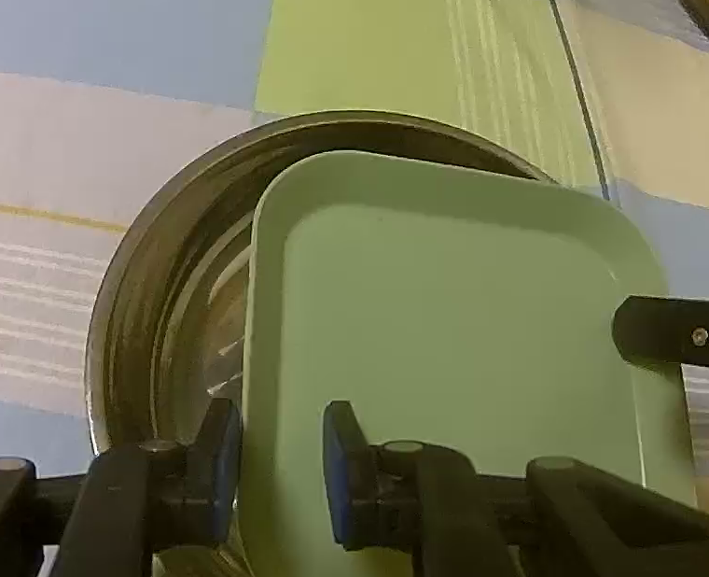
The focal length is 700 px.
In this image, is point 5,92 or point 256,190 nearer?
point 256,190

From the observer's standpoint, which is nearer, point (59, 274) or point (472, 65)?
point (59, 274)

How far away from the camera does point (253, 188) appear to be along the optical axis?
24.2cm

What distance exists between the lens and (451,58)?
0.351 meters

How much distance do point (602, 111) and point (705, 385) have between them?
15.9cm

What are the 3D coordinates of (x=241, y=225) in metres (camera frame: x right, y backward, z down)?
(-0.039, -0.237, -0.022)

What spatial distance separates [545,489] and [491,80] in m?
0.295

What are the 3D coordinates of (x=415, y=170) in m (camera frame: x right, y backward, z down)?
(0.019, -0.207, -0.035)

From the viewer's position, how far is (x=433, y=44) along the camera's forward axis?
35.2 cm

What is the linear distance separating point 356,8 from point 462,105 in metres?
0.079

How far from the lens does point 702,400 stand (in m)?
0.286

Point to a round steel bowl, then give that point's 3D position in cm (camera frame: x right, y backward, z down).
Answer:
(163,261), at (-6.1, -21.8, -0.8)

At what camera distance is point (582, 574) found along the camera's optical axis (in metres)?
0.074

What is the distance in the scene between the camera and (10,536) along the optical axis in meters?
0.079

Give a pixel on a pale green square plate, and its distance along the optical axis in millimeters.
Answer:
[443, 308], 200 millimeters

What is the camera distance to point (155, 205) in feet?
0.731

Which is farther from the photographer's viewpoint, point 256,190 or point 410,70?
point 410,70

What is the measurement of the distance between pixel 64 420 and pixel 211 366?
54mm

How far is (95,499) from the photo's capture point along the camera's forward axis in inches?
3.31
